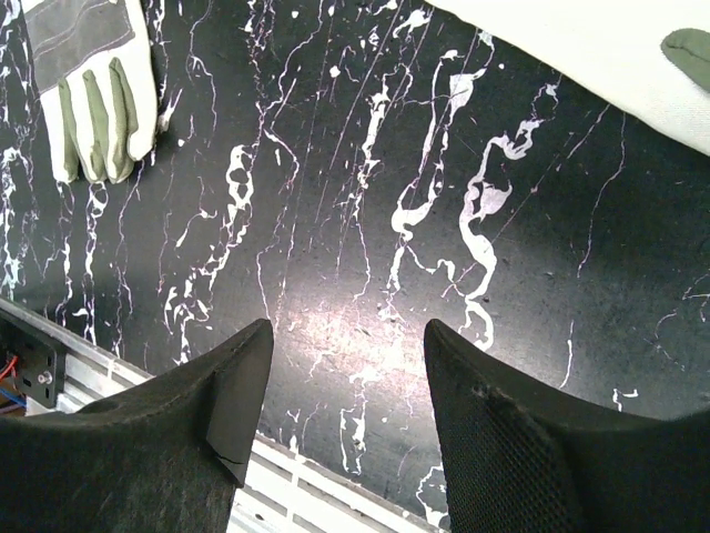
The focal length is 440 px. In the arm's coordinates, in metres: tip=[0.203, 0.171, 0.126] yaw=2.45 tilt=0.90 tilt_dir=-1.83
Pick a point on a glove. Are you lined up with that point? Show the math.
Glove: at (90, 44)
Going straight down, the gripper lands at: (442, 293)
Offset right in the image: about -0.283 m
Offset up in the image: about 0.184 m
Image right, in the arm's axes = (cos(yaw), sin(yaw)) = (cos(2.45), sin(2.45)) = (-0.770, 0.638)
Image up, in the arm's axes = (-sin(yaw), cos(yaw)) = (-0.638, -0.770)
Move = offset right * image right + offset up * image up = -0.283 * (-0.770, 0.638) + 0.184 * (-0.638, -0.770) = (0.101, -0.322) m
Goal = tip + move = (0.203, 0.171) + (0.101, -0.322) = (0.304, -0.151) m
Distance to move = sqrt(0.101^2 + (-0.322)^2) = 0.337 m
Lined up (within 0.02 m)? 0.337 >= 0.02, so no
